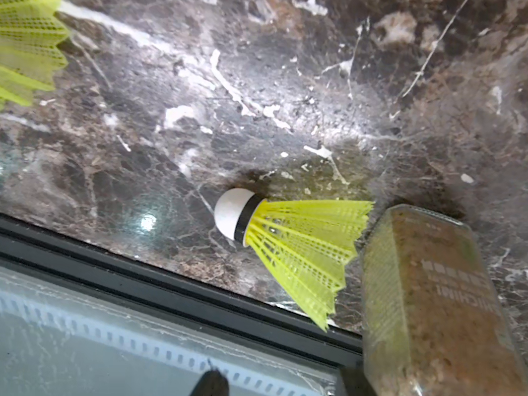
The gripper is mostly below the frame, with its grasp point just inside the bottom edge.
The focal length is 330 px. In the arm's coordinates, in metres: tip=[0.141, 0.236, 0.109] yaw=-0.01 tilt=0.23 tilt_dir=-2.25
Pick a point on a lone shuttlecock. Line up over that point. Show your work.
Lone shuttlecock: at (292, 245)
Spot straight below the gripper: (312, 175)
Gap right in the picture ≈ -0.007 m
Gap up in the picture ≈ -0.015 m
Picture right, in the arm's axes = (cos(yaw), sin(yaw)) = (cos(-0.01), sin(-0.01)) = (1.000, -0.010)
Picture up, in the arm's axes = (-sin(yaw), cos(yaw)) = (0.010, 1.000)
Move = gap right × picture right + gap up × picture up = -0.007 × (1.000, -0.010) + (-0.015) × (0.010, 1.000) = (-0.007, -0.015) m
Target = tip + move = (0.141, 0.236) + (-0.007, -0.015) = (0.134, 0.221) m
Length of the move = √((-0.007)² + (-0.015)²) = 0.017 m
Lined up before the move (within 0.02 m)? 0.017 < 0.02, so yes
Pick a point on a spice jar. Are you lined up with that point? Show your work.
Spice jar: at (437, 328)
Spot straight below the gripper: (312, 175)
Gap right in the picture ≈ 0.053 m
Gap up in the picture ≈ -0.014 m
Picture right, in the arm's axes = (cos(yaw), sin(yaw)) = (cos(-0.01), sin(-0.01)) = (1.000, -0.010)
Picture up, in the arm's axes = (-sin(yaw), cos(yaw)) = (0.010, 1.000)
Move = gap right × picture right + gap up × picture up = 0.053 × (1.000, -0.010) + (-0.014) × (0.010, 1.000) = (0.053, -0.015) m
Target = tip + move = (0.141, 0.236) + (0.053, -0.015) = (0.194, 0.221) m
Length of the move = √(0.053² + (-0.015)²) = 0.055 m
Lined up (within 0.02 m)? 0.055 ≥ 0.02, so no
